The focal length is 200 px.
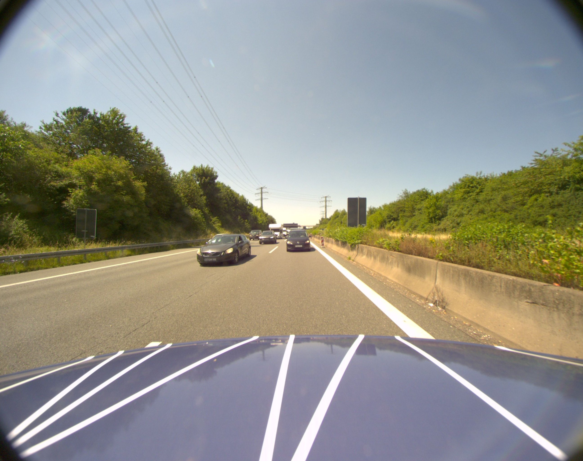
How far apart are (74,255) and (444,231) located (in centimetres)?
4465

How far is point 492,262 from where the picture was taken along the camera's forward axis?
355 cm

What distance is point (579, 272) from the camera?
2179 mm

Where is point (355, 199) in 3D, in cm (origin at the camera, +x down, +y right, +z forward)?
(-224, 422, 1375)

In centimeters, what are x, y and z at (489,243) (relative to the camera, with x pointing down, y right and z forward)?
(21, 398, 414)

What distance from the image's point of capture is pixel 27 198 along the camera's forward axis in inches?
561

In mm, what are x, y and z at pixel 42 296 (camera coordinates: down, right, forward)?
(1814, -7147, 5851)

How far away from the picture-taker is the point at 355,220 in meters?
13.8

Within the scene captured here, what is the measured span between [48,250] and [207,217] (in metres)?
32.6

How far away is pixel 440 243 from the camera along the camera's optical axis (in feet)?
17.7

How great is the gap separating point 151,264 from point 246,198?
6727cm

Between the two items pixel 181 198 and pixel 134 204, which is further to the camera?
pixel 181 198

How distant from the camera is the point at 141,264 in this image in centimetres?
1166

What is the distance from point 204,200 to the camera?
4748 cm

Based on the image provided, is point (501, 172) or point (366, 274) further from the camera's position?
point (501, 172)

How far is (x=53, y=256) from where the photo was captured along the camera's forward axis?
10744 mm

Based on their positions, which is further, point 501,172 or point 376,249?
point 501,172

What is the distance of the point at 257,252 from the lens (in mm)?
15946

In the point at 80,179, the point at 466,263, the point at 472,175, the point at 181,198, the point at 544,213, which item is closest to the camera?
the point at 466,263

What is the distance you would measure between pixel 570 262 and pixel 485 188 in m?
43.4

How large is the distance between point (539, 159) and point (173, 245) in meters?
49.6

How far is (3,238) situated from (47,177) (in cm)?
721

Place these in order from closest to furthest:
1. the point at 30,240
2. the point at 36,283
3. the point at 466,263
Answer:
the point at 466,263 < the point at 36,283 < the point at 30,240
